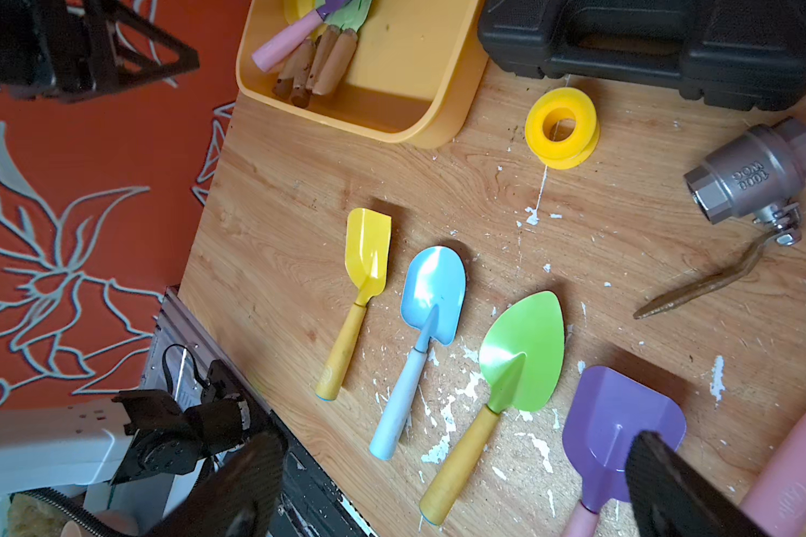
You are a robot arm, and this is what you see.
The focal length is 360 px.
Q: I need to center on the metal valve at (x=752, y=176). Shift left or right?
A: right
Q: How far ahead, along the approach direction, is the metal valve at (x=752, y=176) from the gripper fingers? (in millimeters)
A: 155 millimetres
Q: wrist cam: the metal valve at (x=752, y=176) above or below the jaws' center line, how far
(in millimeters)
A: up: 24 millimetres
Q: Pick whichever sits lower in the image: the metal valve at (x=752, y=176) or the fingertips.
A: the fingertips
